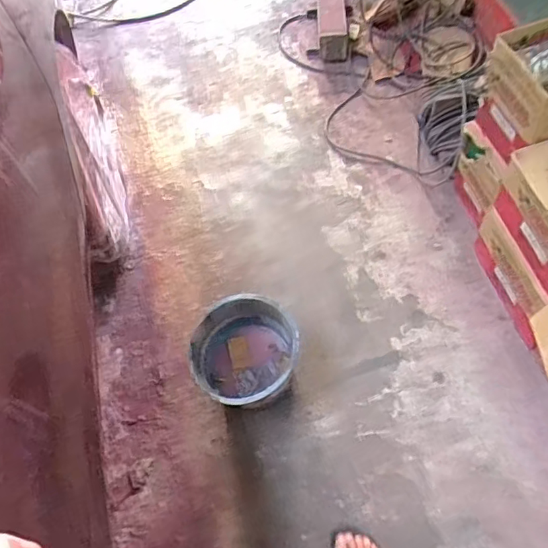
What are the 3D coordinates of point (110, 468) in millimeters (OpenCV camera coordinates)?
(-417, 497, 1348)

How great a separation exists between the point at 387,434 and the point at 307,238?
1.837 feet

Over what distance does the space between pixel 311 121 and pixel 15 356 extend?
43.25 inches

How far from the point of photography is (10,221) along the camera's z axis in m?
0.861

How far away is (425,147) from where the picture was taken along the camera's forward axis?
1.472 metres

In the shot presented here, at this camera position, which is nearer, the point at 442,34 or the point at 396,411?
the point at 396,411

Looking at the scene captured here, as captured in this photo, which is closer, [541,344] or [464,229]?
[541,344]

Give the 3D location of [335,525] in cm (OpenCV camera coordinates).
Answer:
(14.1, 58.2, 121.7)

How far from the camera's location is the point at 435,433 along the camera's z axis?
1282 mm

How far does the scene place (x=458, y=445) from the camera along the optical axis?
1.258 metres

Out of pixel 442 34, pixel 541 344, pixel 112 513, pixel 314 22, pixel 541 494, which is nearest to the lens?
pixel 541 344

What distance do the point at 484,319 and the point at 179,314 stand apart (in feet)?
2.685

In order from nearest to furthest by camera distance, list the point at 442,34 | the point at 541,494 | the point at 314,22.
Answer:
the point at 541,494 < the point at 442,34 < the point at 314,22

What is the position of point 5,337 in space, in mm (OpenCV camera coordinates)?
(-430, 101, 844)

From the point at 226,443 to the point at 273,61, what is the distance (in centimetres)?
117.2

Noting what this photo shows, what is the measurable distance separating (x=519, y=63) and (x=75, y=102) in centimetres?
98.4

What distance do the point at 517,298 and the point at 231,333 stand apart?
70.5 centimetres

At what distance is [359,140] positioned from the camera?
158.3 cm

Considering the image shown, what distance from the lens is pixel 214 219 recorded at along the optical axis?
1605mm

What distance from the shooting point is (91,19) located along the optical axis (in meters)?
1.829

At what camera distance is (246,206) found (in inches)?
62.29

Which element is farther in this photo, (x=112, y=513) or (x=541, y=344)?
(x=112, y=513)

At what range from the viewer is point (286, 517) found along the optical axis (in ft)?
4.108
